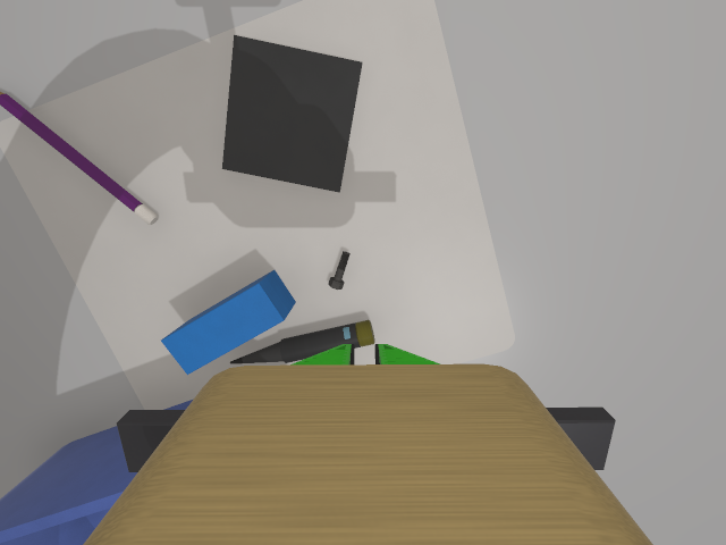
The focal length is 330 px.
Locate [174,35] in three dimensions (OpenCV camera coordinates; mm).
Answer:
(-118, -148, 208)

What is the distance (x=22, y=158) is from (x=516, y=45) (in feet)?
1.094

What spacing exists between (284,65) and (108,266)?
0.189 m

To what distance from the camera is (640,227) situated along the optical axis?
232mm

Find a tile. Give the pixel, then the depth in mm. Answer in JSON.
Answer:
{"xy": [289, 114], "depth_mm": 214}

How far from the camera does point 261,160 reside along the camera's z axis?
221mm

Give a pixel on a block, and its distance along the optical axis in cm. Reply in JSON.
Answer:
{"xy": [230, 323], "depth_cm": 21.3}

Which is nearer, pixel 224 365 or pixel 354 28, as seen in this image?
pixel 354 28

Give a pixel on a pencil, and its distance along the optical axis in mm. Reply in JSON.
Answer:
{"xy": [77, 159], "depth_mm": 218}

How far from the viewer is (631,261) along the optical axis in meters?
0.238

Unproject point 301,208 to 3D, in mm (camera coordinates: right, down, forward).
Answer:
(-43, -45, 232)

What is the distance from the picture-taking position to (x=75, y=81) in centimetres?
21.5

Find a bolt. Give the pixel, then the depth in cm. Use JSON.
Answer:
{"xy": [339, 273], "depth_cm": 23.5}

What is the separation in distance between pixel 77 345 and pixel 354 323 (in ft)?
0.714

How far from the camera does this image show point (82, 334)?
25.8 centimetres

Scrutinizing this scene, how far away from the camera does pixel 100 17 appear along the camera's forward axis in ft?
0.678

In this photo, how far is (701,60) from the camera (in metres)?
0.207

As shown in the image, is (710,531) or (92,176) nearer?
(92,176)

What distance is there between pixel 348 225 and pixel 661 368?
0.866ft

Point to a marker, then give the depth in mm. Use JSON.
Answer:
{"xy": [312, 344], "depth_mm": 238}

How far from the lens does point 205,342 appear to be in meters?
0.217
